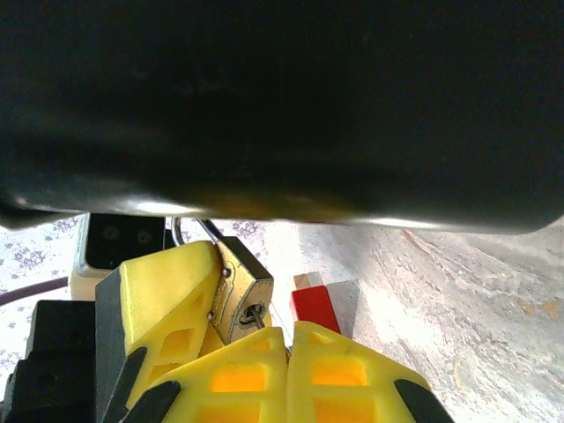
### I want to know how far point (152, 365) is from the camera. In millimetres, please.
Around 101 millimetres.

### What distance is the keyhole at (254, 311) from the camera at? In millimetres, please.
Close to 105 millimetres.

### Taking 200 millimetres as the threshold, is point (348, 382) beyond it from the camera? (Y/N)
N

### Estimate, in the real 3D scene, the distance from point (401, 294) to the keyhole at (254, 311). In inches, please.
3.4 inches or so.

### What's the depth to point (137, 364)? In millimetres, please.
Its depth is about 99 millimetres.

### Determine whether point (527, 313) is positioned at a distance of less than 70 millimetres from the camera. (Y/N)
N

